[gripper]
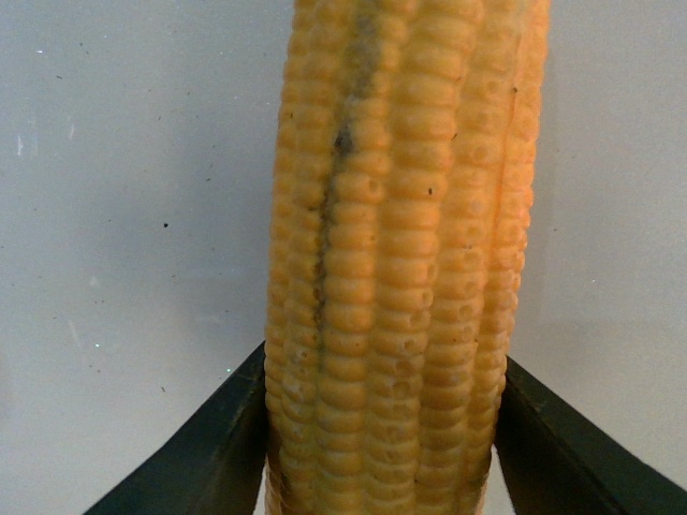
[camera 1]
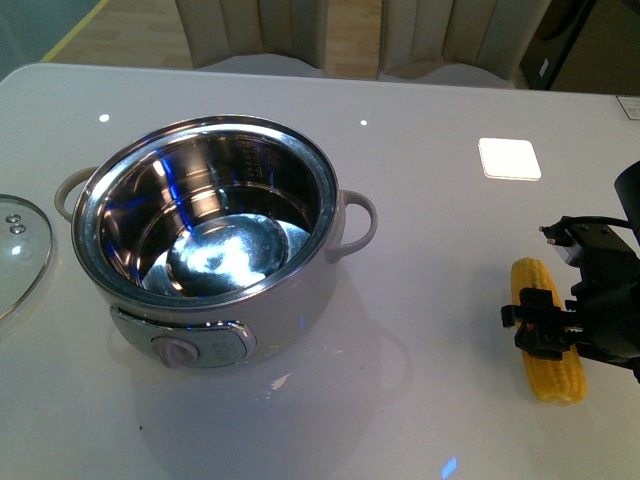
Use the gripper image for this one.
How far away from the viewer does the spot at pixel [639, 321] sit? Approximately 11 centimetres
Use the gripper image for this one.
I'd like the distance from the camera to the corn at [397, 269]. Approximately 7 centimetres
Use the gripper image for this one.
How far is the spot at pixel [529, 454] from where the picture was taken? Approximately 8 centimetres
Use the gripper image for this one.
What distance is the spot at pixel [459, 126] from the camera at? Approximately 6 centimetres
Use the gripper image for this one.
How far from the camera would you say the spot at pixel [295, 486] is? Approximately 8 centimetres
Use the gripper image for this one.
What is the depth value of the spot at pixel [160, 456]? Approximately 6 centimetres
